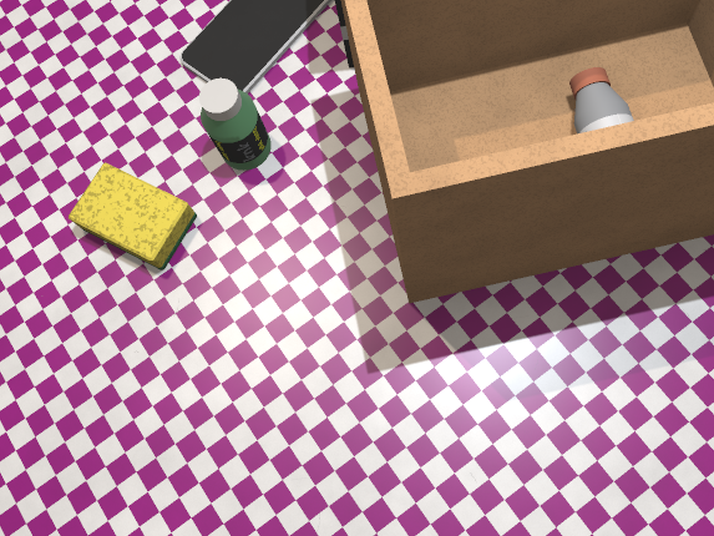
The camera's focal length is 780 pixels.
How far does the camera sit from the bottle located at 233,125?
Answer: The bottle located at 233,125 sits about 23.8 in away.
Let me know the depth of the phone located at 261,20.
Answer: Depth: 27.7 in.
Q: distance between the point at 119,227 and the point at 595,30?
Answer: approx 16.8 in
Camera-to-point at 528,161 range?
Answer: That's 16.2 in.
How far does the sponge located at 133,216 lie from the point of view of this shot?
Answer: 25.1 in or so.
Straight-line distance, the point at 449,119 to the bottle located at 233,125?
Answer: Best guess: 7.2 in.
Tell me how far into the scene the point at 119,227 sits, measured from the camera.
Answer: It's about 25.0 in away.
